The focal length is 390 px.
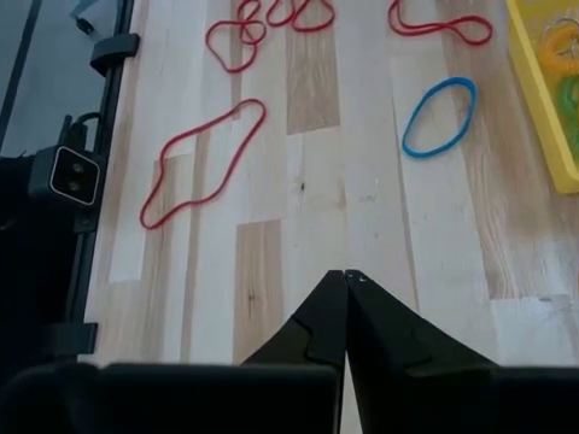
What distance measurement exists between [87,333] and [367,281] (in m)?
0.308

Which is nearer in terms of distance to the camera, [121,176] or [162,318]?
[162,318]

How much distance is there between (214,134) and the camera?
1.174 feet

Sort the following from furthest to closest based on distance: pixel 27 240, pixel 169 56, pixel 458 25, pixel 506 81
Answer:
pixel 27 240, pixel 169 56, pixel 458 25, pixel 506 81

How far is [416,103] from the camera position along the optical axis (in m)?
0.301

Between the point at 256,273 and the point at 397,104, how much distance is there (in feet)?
0.567

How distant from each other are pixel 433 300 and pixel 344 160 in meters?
0.124

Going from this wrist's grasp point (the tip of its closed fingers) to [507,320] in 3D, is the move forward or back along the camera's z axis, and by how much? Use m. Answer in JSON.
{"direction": "forward", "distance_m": 0.125}

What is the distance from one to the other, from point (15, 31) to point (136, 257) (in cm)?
248.7

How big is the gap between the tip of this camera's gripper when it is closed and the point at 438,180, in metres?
0.196

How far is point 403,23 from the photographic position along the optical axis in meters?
0.329

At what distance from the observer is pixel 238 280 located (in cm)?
30.3

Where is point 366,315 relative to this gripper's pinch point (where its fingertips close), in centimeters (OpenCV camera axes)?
(0.0, 0.0, -3.3)

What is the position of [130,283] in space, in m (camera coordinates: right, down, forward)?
(-0.134, 0.057, 0.335)

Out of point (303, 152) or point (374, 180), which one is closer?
point (374, 180)

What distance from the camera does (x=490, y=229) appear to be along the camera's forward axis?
9.98 inches

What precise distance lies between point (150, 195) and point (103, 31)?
1906 mm

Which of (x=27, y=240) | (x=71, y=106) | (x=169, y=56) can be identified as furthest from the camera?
(x=71, y=106)

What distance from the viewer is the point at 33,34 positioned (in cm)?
209.8

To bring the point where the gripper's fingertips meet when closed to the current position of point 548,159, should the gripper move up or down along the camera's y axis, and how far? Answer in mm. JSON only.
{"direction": "up", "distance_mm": 57}

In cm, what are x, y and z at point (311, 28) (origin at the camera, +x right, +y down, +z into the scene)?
(2.1, -17.4, 35.9)

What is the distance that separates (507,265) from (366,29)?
23.0 cm

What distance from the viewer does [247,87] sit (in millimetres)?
363

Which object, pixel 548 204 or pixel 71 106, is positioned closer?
pixel 548 204

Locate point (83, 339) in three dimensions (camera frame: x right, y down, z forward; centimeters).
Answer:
(-16.9, 10.1, 32.5)

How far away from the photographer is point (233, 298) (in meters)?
0.299

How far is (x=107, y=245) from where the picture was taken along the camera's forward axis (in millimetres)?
357
